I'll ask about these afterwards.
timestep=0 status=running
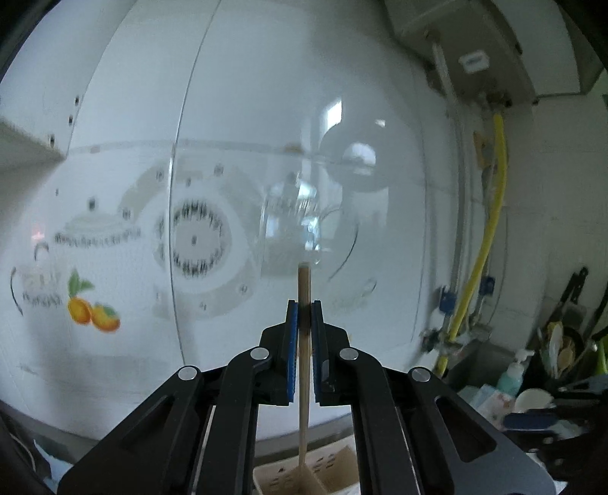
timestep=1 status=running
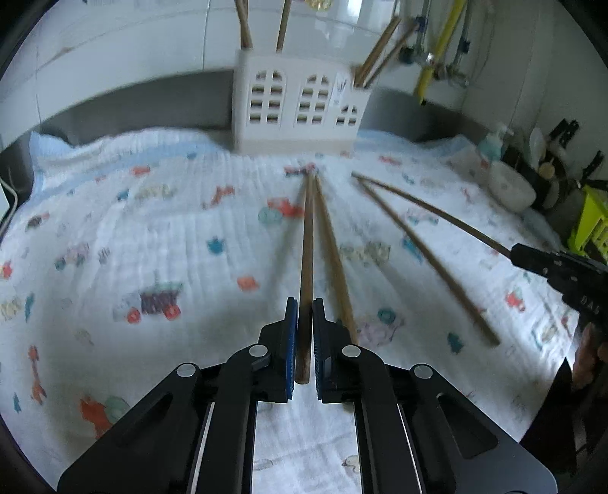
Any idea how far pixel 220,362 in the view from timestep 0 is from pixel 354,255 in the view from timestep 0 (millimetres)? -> Around 189 mm, point to point.
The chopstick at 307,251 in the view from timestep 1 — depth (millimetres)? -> That's 157 mm.
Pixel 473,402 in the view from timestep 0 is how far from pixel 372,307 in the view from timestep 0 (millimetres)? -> They're about 391 mm apart.
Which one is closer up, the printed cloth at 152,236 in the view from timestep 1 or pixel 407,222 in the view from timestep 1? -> The printed cloth at 152,236 in the view from timestep 1 is closer.
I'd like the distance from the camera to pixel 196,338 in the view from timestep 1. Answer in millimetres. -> Roughly 123 mm.
